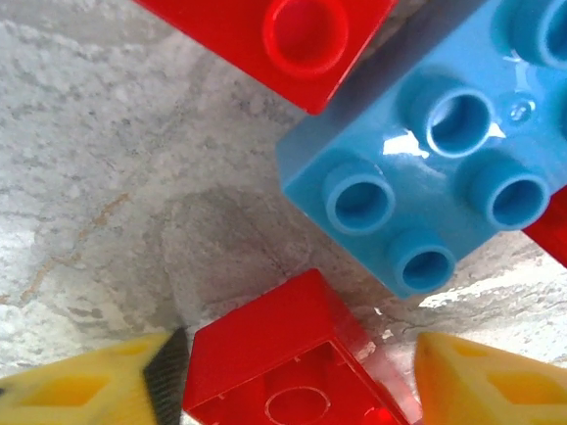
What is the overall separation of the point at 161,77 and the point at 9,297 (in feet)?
0.196

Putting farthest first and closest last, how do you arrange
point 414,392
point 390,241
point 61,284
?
1. point 414,392
2. point 61,284
3. point 390,241

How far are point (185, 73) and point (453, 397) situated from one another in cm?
7.5

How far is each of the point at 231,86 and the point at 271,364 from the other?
5.0 cm

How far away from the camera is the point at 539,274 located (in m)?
0.091

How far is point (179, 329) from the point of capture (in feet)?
0.295

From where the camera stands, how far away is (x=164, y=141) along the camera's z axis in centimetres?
6.9

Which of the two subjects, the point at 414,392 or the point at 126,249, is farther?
the point at 414,392

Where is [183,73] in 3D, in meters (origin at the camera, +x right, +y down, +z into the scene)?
(-0.017, -0.023, 0.064)

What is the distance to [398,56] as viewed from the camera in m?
0.055

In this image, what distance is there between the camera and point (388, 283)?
0.064 meters

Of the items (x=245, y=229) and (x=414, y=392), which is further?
(x=414, y=392)

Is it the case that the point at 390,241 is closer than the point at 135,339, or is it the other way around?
the point at 390,241

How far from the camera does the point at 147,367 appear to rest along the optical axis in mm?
72

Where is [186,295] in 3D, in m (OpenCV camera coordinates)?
(-0.022, 0.019, 0.087)

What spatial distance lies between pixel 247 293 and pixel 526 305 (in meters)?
0.071

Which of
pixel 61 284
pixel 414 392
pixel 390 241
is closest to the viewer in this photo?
pixel 390 241

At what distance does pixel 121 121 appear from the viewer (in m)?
0.067

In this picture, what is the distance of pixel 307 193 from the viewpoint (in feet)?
0.185

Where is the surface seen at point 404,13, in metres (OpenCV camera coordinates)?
(0.020, -0.033, 0.062)

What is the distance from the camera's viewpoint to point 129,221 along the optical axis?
77 millimetres
